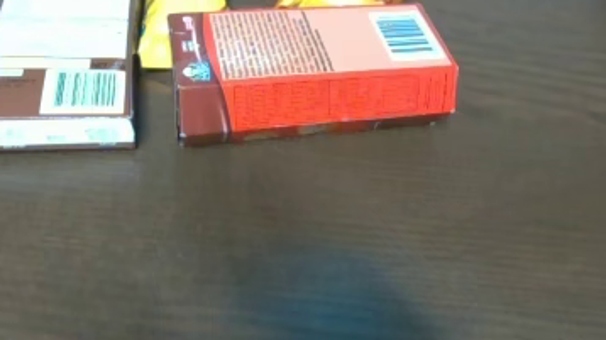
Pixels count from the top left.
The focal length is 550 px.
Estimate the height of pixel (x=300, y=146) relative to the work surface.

Approximately 0.0 inches.

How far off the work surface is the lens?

Approximately 8.3 inches.

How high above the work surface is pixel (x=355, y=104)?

Approximately 1.1 inches.

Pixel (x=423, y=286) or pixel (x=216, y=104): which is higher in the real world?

Pixel (x=216, y=104).

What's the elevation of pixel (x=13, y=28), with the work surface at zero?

Approximately 1.1 inches.

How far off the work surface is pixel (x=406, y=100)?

Approximately 1.1 inches.

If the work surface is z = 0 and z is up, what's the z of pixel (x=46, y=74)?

Approximately 1.1 inches.

